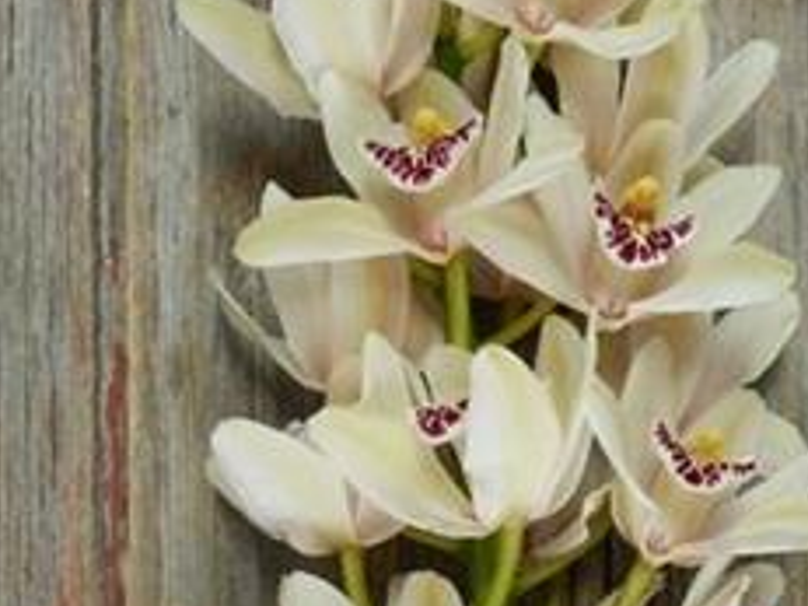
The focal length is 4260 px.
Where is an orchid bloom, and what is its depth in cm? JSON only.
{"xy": [407, 173], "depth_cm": 100.2}
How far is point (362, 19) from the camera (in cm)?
102.1
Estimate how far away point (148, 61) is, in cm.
107.5
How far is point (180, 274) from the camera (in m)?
1.07
